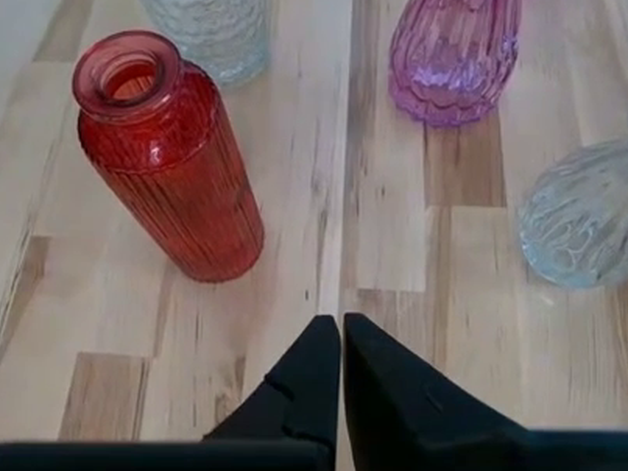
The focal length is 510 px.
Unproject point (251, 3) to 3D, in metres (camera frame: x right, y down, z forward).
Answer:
(-0.035, -0.126, 0.278)

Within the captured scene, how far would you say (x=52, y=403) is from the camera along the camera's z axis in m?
0.242

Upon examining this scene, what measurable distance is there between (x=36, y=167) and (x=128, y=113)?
0.184 m

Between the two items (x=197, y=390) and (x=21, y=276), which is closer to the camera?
(x=197, y=390)

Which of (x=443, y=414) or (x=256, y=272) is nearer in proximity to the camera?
(x=443, y=414)

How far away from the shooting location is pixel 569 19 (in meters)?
0.327

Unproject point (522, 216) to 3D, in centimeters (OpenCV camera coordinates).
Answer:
(11.0, -1.0, 27.4)

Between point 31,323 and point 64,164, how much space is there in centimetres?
9.8

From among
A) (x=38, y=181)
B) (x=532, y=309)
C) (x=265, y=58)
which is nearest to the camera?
(x=532, y=309)

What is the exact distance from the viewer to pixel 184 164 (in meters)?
0.172

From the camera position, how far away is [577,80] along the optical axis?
1.011 ft

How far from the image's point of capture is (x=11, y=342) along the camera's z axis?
25.5cm

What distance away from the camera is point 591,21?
12.82 inches

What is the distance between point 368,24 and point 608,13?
0.492 ft

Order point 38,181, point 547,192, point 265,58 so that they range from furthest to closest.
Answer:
point 265,58
point 38,181
point 547,192

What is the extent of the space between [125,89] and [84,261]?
139 mm

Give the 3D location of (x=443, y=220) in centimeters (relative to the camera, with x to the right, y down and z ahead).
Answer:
(6.9, -0.8, 27.5)

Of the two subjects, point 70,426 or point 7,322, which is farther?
point 7,322

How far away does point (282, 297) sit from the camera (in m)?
0.261

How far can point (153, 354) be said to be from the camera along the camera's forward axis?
0.822 ft

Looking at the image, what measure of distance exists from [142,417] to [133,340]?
1.51 inches

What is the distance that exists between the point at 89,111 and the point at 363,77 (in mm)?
199

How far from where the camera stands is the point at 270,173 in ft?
0.953
